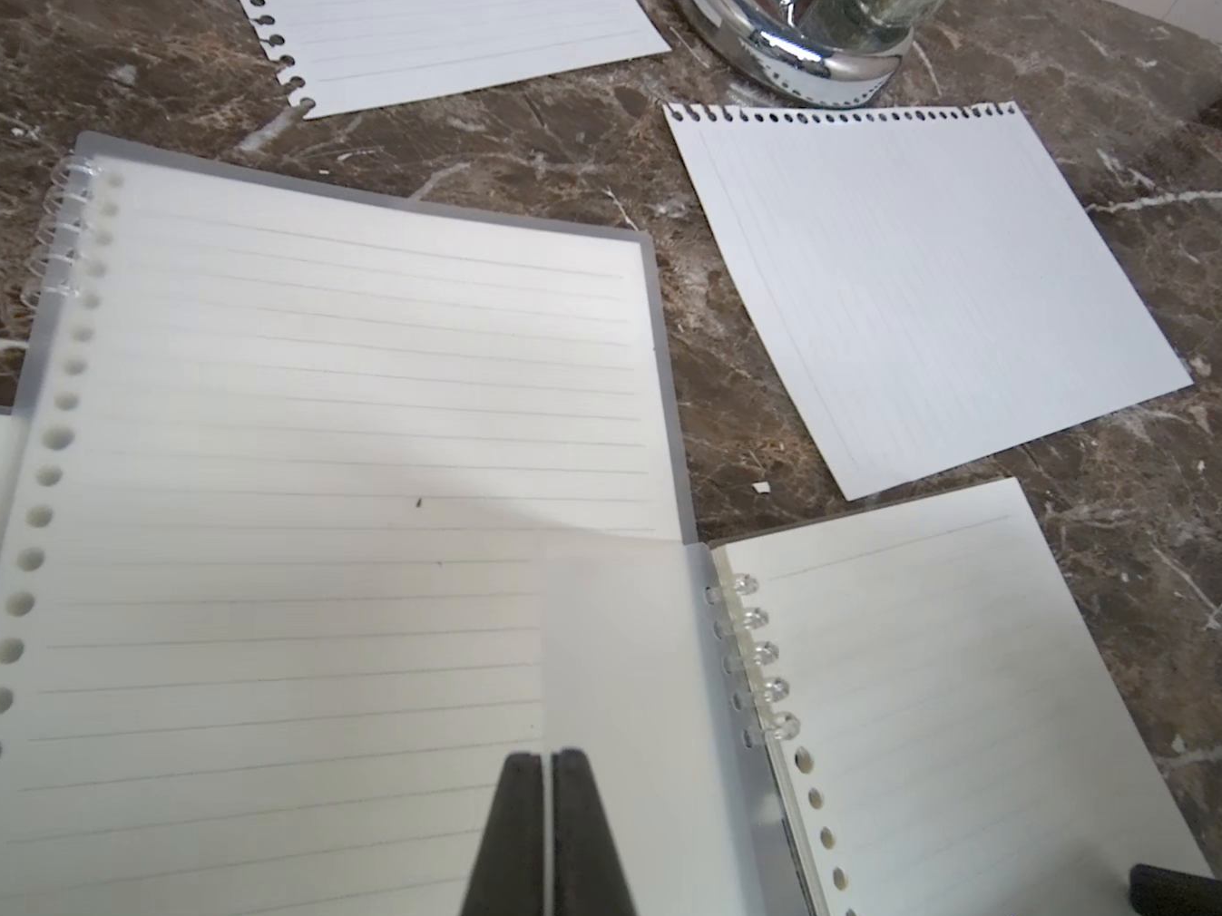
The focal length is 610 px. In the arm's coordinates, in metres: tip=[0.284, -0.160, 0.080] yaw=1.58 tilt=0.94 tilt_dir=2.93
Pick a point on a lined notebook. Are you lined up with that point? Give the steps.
Lined notebook: pixel (344, 394)
Spot straight below the gripper: (464, 769)
Error right in the image ≈ -0.041 m
Error up in the image ≈ 0.093 m
Image right, in the arm's axes = (cos(yaw), sin(yaw)) = (cos(1.58), sin(1.58)) = (-0.009, 1.000)
Image up, in the arm's axes = (-sin(yaw), cos(yaw)) = (-1.000, -0.009)
Move = error right × image right + error up × image up = -0.041 × (-0.009, 1.000) + 0.093 × (-1.000, -0.009) = (-0.093, -0.042) m
Goal = tip + move = (0.284, -0.160) + (-0.093, -0.042) = (0.191, -0.202) m
Distance to move = √((-0.093)² + (-0.042)²) = 0.102 m
Lined up (within 0.02 m)? 0.102 ≥ 0.02, so no
